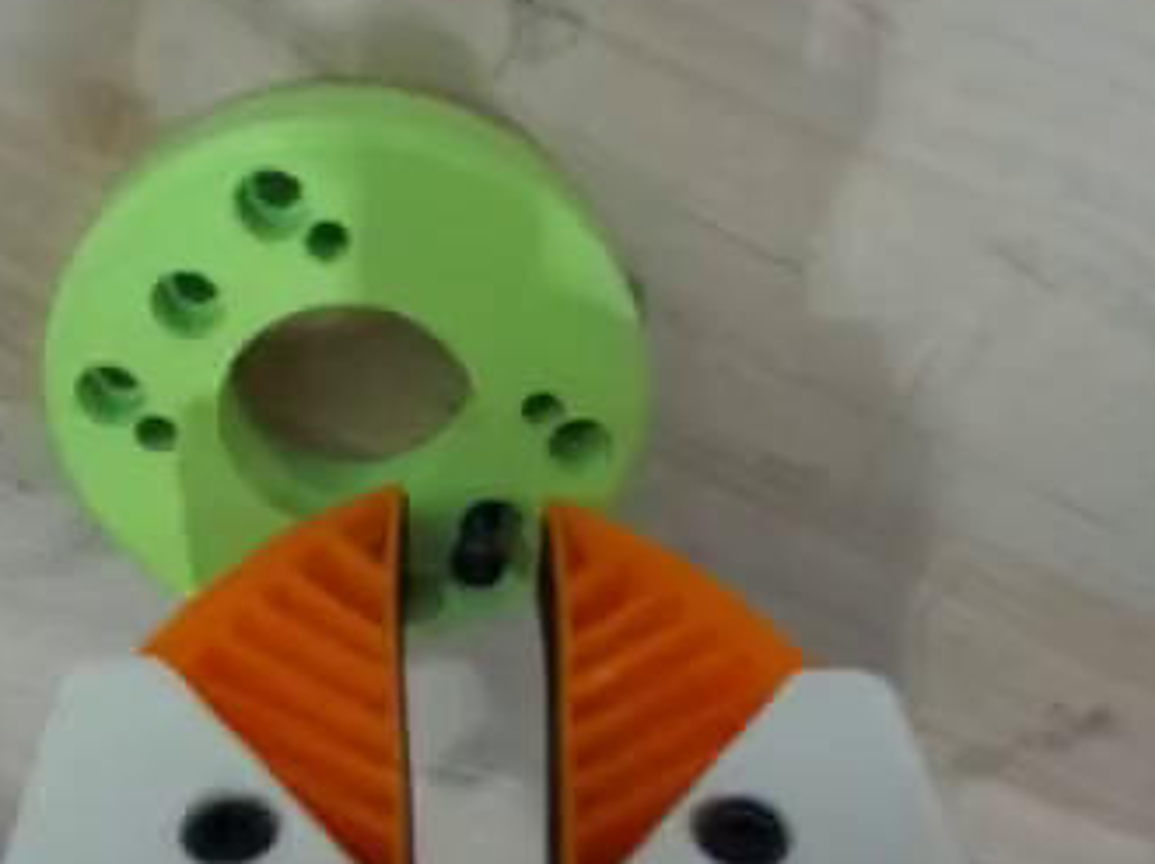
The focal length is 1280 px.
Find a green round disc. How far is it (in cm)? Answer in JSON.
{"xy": [341, 194], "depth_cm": 16.7}
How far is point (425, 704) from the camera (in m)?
0.245
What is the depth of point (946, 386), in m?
0.209
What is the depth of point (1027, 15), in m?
0.177
